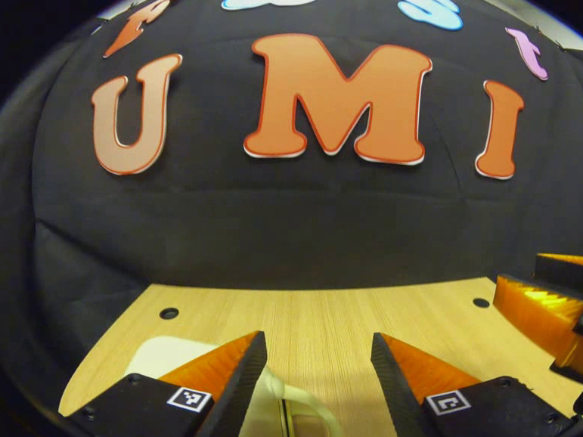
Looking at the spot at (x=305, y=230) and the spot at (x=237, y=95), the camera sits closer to the spot at (x=237, y=95).
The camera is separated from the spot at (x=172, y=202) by 19 in.
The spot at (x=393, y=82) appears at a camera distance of 13 in.
